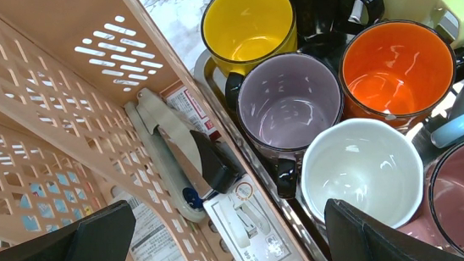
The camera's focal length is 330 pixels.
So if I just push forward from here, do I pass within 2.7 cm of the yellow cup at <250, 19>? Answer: no
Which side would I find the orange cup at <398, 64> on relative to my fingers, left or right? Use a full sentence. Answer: To grasp the orange cup at <398, 64>, the jaws have to slide right.
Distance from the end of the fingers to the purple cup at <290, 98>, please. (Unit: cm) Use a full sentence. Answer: Measured at the fingertips, my distance to the purple cup at <290, 98> is 22.6 cm.
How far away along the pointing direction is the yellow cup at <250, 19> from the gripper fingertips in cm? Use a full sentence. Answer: Along where the gripper points, the separation between its tips and the yellow cup at <250, 19> is 26.3 cm.
